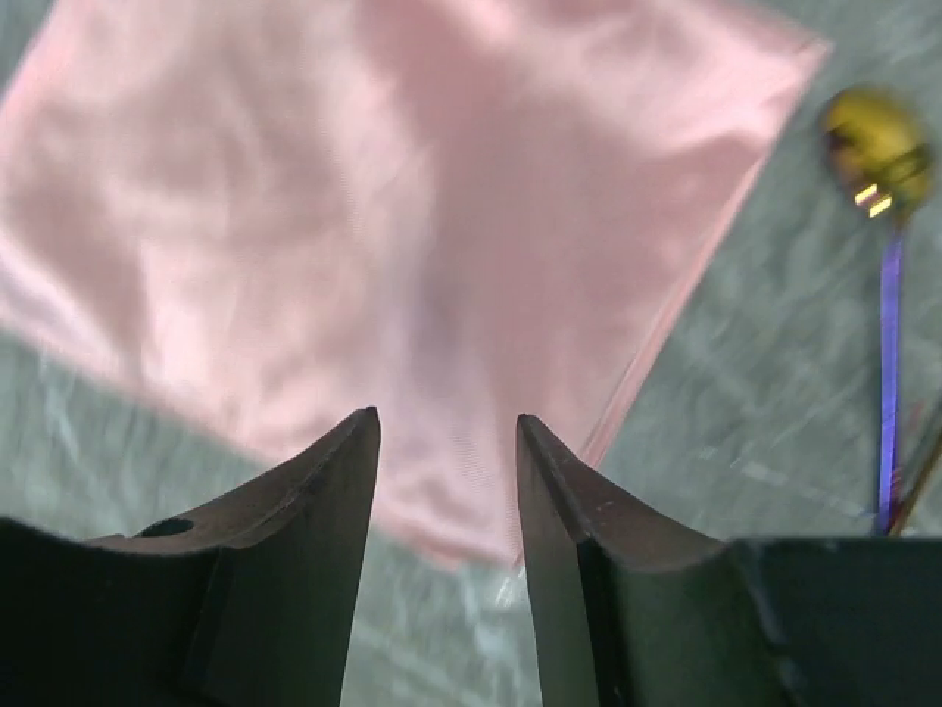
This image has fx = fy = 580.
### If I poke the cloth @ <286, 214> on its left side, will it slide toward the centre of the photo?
Yes.

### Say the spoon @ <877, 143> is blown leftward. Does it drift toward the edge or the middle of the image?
The middle.

